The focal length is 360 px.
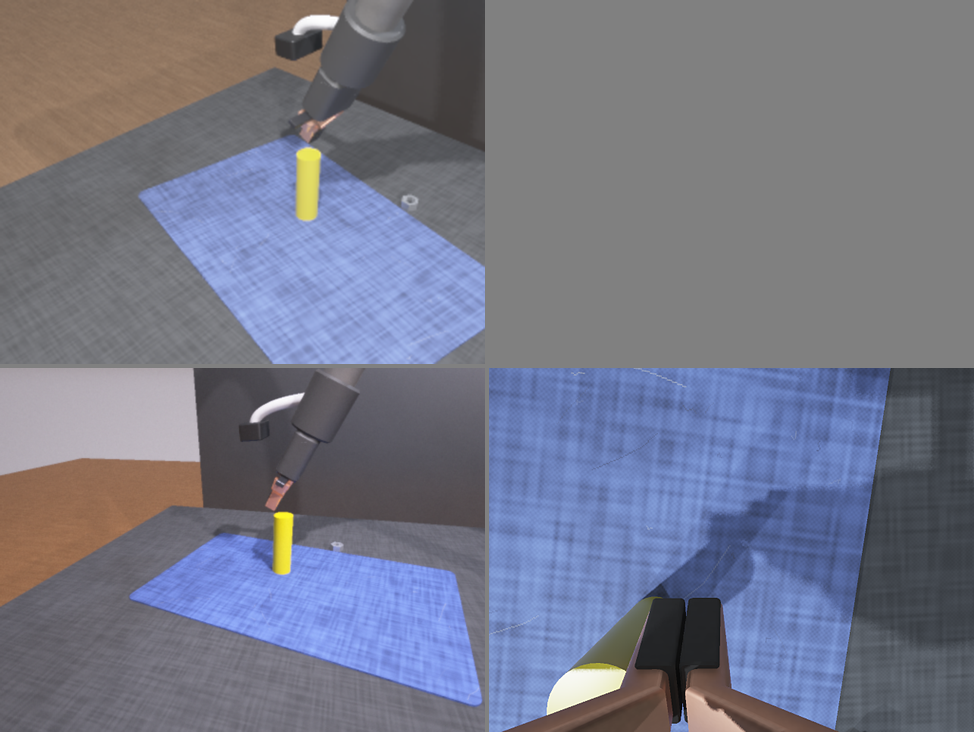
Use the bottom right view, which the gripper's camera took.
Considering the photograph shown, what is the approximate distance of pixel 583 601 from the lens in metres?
0.187

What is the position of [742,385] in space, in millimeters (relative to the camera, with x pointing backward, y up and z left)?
(-182, 82, -5)

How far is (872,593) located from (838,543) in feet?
0.108

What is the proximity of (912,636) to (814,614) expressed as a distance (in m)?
0.056

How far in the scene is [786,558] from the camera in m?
0.189

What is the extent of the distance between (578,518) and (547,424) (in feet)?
0.157

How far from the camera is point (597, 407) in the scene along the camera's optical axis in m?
0.180

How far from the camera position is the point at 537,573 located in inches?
7.28

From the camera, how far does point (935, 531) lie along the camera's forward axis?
193 mm

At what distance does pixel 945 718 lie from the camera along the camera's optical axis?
201 mm

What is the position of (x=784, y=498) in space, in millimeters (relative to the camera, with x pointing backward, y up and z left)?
(-187, 27, -27)

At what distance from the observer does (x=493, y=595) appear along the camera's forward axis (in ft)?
0.607

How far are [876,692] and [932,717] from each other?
35mm

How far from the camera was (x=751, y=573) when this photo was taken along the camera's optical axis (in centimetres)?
18.9

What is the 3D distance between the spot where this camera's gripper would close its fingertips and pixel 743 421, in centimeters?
12.3

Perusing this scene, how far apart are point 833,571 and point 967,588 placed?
0.075 meters

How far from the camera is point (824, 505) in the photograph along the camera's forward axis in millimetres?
188

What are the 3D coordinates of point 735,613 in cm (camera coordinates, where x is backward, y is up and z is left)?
(-19.0, -3.3, -0.2)

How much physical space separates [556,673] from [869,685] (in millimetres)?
167

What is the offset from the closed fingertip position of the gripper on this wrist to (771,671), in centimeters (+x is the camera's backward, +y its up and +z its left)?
(-9.8, -4.5, -3.2)

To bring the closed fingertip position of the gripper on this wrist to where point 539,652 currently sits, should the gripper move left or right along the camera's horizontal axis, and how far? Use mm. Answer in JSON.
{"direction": "left", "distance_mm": 88}

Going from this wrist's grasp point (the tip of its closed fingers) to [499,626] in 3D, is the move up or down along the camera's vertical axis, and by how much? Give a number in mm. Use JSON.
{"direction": "down", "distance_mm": 19}
